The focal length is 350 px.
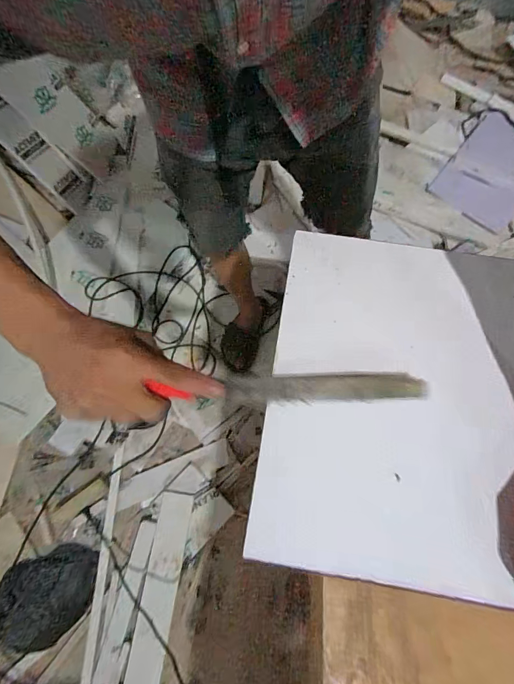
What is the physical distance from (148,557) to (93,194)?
3.762ft

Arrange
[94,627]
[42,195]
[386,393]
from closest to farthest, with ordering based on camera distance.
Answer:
[386,393] → [94,627] → [42,195]

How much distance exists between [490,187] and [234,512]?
143.8 centimetres

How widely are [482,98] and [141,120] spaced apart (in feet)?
4.731

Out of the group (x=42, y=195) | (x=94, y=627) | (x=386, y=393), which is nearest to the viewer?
(x=386, y=393)

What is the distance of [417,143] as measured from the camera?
1406mm

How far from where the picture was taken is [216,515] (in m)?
0.985

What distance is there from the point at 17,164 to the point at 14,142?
0.080 metres

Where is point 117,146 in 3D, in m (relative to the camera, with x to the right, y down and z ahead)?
(-0.492, -0.690, 1.215)

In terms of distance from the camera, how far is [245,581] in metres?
0.959

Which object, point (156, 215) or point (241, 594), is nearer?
point (241, 594)

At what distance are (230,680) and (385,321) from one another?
3.369 ft

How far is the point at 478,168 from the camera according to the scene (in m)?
1.313

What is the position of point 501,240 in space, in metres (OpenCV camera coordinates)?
(0.880, -0.366, 1.248)

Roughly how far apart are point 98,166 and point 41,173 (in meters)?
0.183

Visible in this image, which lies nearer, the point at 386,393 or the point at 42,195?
the point at 386,393

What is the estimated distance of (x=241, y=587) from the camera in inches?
37.64

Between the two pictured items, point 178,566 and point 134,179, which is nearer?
point 178,566

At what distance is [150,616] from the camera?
895 mm

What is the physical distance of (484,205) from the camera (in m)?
1.280

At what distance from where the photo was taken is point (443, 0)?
1.589 metres

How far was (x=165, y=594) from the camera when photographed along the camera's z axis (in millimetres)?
909

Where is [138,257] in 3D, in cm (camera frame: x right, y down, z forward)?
(-40.9, -29.5, 120.2)
